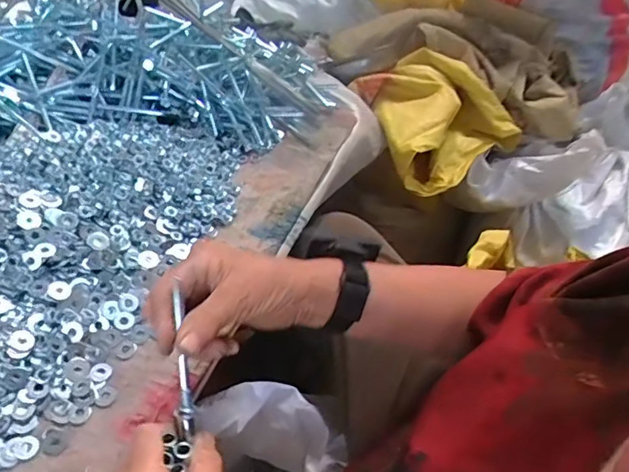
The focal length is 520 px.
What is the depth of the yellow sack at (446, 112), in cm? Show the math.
Edges: (401, 58), (464, 178)
Physical span ≈ 20.8 cm
Span in the image = √((464 - 401)² + (178 - 58)²) = 136 px
Depth = focal length · physical span / span in the image = 520 · 20.8 / 136 = 79.5 cm
